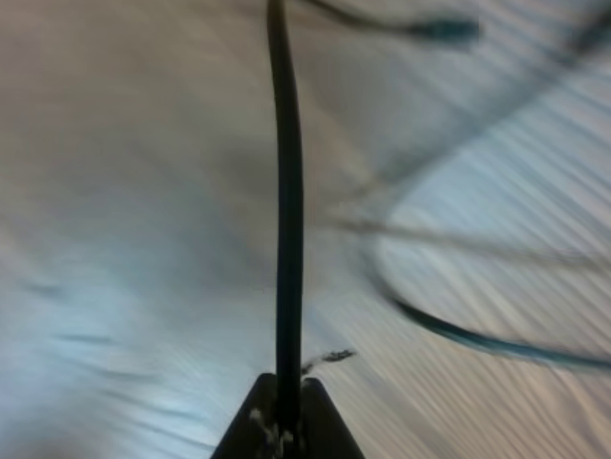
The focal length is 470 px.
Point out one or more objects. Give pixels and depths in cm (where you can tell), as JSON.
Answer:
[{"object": "blurred plug", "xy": [446, 31], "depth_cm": 21.3}, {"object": "cable", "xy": [286, 201]}]

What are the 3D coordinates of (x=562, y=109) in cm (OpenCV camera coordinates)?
(11.7, -5.5, 21.7)

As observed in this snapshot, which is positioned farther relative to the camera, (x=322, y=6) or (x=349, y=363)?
(x=349, y=363)

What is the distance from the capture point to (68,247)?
244 millimetres

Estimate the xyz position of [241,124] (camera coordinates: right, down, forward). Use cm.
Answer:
(-3.1, -5.0, 22.6)

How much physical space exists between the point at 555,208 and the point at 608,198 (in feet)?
0.081

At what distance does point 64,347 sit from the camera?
0.256 metres

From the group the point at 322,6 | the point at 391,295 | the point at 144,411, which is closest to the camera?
the point at 322,6

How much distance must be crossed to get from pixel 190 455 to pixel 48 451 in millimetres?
86

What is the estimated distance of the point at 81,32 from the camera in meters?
0.221

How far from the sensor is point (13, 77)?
8.95 inches

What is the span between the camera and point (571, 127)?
8.59 inches

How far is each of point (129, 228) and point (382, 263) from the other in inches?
5.10

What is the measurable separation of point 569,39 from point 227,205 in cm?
17.4

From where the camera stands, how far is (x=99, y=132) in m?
0.230

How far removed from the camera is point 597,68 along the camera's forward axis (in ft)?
0.697

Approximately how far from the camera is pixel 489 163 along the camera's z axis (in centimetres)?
22.3

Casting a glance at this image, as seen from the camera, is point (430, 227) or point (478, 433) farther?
point (478, 433)
